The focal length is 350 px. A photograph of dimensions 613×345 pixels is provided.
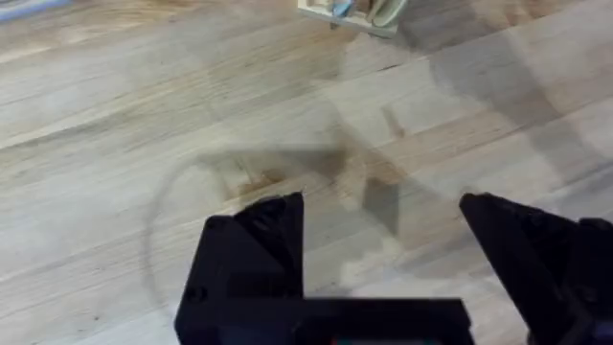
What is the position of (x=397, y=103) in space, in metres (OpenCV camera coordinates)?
(0.120, -0.092, 0.446)

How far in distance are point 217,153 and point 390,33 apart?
0.260 meters

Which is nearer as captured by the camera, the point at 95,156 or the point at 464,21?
the point at 95,156

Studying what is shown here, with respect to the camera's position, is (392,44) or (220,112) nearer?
(220,112)

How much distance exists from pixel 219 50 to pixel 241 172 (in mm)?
151

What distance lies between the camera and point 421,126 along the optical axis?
0.449 metres

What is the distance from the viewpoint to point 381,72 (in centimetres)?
44.5

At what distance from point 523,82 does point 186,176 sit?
1.493 ft

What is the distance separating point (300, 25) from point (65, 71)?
0.280 m

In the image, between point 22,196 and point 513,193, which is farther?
point 513,193

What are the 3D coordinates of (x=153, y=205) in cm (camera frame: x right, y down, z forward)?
(-17.5, 3.4, 40.6)

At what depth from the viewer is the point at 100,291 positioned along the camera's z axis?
1.296 feet

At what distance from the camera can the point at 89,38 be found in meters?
0.405

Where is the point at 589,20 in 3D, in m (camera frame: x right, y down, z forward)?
(0.396, -0.215, 0.483)

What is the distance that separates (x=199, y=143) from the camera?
1.361 feet

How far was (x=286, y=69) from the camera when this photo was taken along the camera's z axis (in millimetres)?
431

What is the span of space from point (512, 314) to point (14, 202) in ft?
2.027

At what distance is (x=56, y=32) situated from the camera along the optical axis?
40.1 centimetres

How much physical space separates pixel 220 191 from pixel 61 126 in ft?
0.633

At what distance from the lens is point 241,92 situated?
1.389 ft

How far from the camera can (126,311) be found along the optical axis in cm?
39.7
